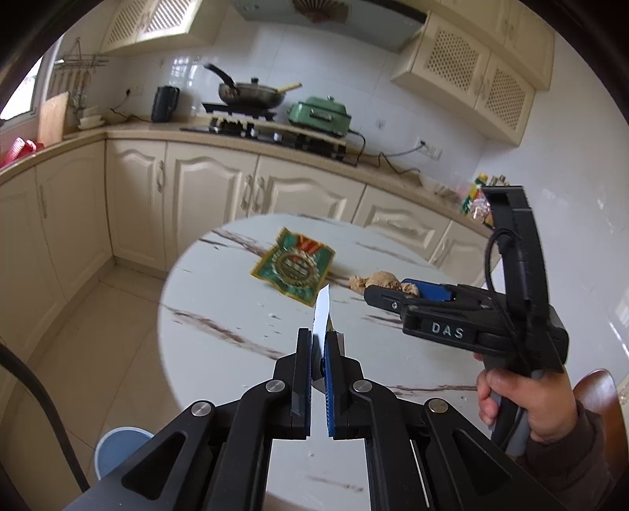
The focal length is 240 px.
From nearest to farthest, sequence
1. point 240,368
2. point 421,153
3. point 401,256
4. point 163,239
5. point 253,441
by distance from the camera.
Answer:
point 253,441 → point 240,368 → point 401,256 → point 163,239 → point 421,153

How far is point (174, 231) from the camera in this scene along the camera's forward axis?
101.7 cm

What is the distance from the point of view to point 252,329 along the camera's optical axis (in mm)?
268

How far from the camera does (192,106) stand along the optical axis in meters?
1.124

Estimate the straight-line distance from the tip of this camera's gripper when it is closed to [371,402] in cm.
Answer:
6.3

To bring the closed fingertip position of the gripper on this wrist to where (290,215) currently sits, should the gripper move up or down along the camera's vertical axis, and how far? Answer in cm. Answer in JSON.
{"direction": "up", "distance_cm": 17.0}

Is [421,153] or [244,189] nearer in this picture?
[244,189]

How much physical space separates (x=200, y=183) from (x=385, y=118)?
109.3 centimetres

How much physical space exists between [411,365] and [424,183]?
1298 millimetres

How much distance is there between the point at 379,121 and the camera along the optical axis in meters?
1.238

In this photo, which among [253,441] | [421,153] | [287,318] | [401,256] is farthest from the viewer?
[421,153]

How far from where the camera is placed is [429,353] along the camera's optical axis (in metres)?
0.320

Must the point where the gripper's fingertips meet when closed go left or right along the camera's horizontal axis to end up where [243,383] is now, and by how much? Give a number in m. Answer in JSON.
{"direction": "left", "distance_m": 0.069}

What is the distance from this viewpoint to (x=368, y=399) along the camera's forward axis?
73mm

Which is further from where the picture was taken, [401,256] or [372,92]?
[372,92]

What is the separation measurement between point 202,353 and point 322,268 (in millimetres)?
229

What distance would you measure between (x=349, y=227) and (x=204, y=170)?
66.5 cm

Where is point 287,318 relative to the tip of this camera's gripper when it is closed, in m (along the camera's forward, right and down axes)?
(0.169, -0.037, 0.017)

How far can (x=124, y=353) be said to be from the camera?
0.768 meters

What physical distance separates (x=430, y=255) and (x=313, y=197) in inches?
23.99

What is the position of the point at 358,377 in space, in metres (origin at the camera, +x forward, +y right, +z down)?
(0.089, 0.016, 0.039)

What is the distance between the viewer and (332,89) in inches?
44.50

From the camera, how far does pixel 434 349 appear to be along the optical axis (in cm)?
33.2

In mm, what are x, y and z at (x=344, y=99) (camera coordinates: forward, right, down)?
(1165, 153, -1013)

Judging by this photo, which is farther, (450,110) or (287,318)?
(450,110)

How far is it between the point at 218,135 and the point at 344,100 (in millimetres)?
797

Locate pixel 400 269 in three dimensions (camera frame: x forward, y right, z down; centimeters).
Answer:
(51.0, 17.6, -1.4)
